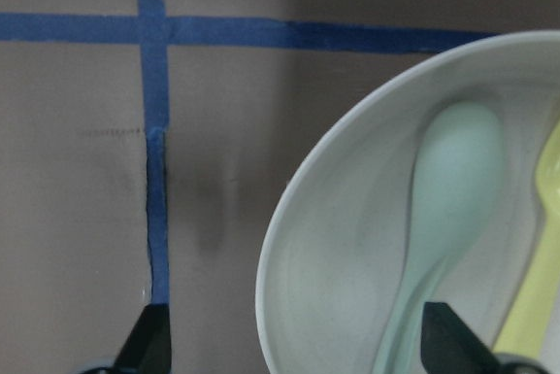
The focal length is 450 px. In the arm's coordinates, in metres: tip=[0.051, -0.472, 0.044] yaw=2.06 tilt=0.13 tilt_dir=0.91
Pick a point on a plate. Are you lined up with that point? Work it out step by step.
Plate: at (331, 257)
Spot straight below the gripper: (285, 260)
Offset right in the picture: about 0.021 m
Offset up in the picture: about 0.000 m
Picture right, in the arm's axes = (cos(yaw), sin(yaw)) = (cos(2.06), sin(2.06)) = (-0.470, 0.883)
Picture up, in the arm's axes = (-sin(yaw), cos(yaw)) = (-0.883, -0.470)
Move = offset right * picture right + offset up * picture up = 0.021 * (-0.470, 0.883) + 0.000 * (-0.883, -0.470) = (-0.010, 0.019) m
New position = tip + move = (0.051, -0.472) + (-0.010, 0.019) = (0.041, -0.453) m
Length of the move = sqrt((-0.010)^2 + 0.019^2) = 0.021 m
Lined up (within 0.02 m)? 0.021 >= 0.02, so no
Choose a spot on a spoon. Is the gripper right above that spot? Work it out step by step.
Spoon: at (459, 164)
Spot straight below the gripper: (285, 260)
Offset right in the picture: about 0.067 m
Offset up in the picture: about 0.046 m
Picture right, in the arm's axes = (cos(yaw), sin(yaw)) = (cos(2.06), sin(2.06)) = (-0.470, 0.883)
Picture up, in the arm's axes = (-sin(yaw), cos(yaw)) = (-0.883, -0.470)
Move = offset right * picture right + offset up * picture up = 0.067 * (-0.470, 0.883) + 0.046 * (-0.883, -0.470) = (-0.072, 0.038) m
New position = tip + move = (0.051, -0.472) + (-0.072, 0.038) = (-0.021, -0.434) m
Length of the move = sqrt((-0.072)^2 + 0.038^2) = 0.081 m
Lined up (within 0.02 m)? 0.081 >= 0.02, so no
